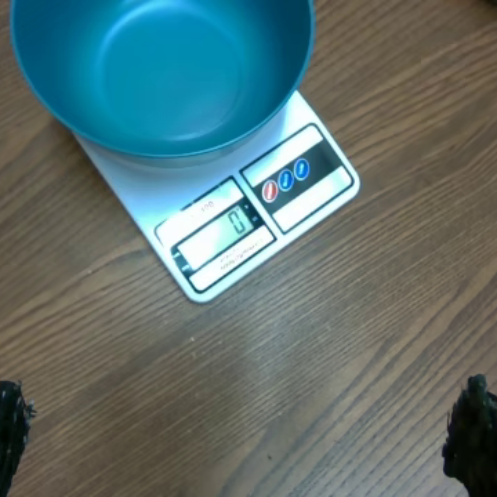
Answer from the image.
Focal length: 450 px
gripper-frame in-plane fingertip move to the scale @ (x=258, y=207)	right: 0.9 cm, then down: 4.1 cm
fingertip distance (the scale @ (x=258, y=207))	23.1 cm
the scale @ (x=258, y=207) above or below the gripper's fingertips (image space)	above
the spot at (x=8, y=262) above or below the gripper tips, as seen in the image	above
